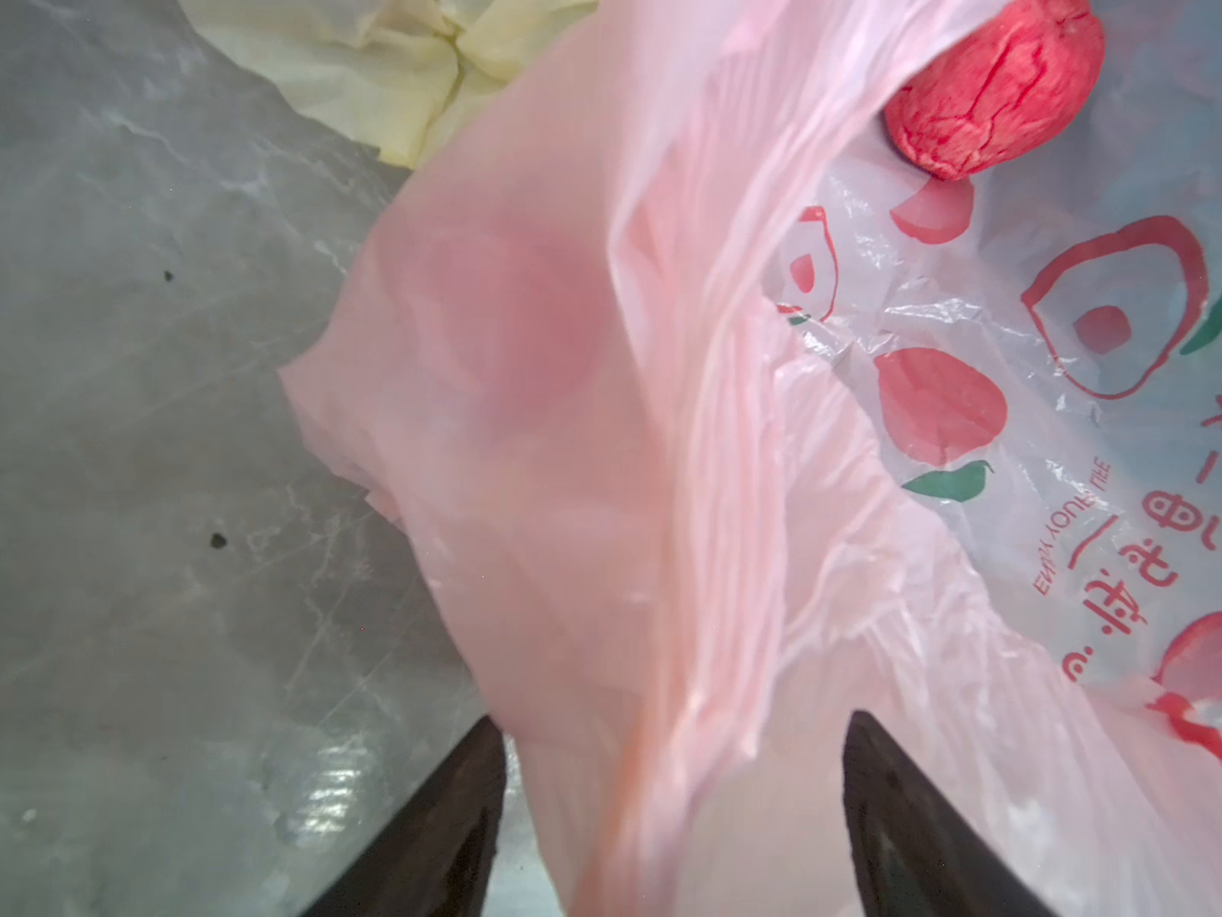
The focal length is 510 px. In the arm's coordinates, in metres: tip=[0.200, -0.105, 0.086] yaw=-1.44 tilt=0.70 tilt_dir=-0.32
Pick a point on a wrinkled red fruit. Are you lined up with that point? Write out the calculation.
Wrinkled red fruit: pixel (1003, 90)
Going straight down, the gripper lands at: (603, 654)
Gap right in the image: about 0.134 m
Gap up in the image: about 0.185 m
Image right, in the arm's axes = (cos(yaw), sin(yaw)) = (cos(-1.44), sin(-1.44)) = (0.130, -0.991)
Image up, in the arm's axes = (-sin(yaw), cos(yaw)) = (0.991, 0.130)
Move = gap right * image right + gap up * image up = 0.134 * (0.130, -0.991) + 0.185 * (0.991, 0.130) = (0.201, -0.109) m
New position = tip + move = (0.200, -0.105) + (0.201, -0.109) = (0.401, -0.214) m
Length of the move = sqrt(0.201^2 + (-0.109)^2) = 0.229 m
Lined up (within 0.02 m)? 0.229 >= 0.02, so no
